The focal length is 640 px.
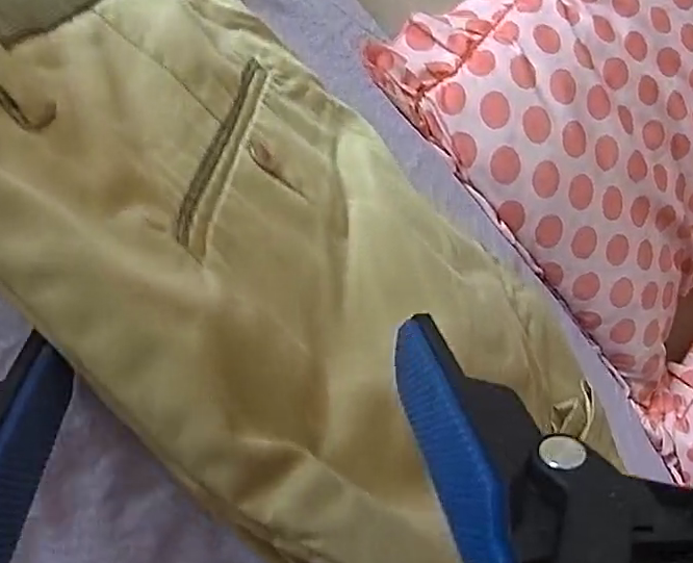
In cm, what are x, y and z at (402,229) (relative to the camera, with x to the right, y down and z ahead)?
(2.1, -1.9, 24.0)

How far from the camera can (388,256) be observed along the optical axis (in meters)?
0.22

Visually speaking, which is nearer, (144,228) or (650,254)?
(144,228)

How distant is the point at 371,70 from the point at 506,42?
137 millimetres

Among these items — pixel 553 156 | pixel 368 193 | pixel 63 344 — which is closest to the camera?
pixel 63 344

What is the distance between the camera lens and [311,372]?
0.15 m

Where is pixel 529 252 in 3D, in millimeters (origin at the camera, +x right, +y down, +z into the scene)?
(157, -21, 535)

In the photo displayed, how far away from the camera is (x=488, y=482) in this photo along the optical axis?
0.274 feet

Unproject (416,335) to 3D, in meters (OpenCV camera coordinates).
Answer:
(0.013, 0.010, 0.117)

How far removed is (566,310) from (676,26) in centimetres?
29.1

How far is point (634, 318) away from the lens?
1.875ft

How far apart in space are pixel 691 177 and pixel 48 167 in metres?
0.62

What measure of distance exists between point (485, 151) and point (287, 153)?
0.32m

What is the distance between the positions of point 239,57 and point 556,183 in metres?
0.35

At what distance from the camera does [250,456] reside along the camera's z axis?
116 millimetres

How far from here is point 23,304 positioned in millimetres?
100

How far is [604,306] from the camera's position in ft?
1.84

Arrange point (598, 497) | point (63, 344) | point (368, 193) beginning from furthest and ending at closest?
point (368, 193), point (63, 344), point (598, 497)

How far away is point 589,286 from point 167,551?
491 mm

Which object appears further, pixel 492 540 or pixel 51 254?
pixel 51 254

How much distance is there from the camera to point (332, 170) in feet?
0.78

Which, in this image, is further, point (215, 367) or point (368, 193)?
point (368, 193)

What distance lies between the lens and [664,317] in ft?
1.97
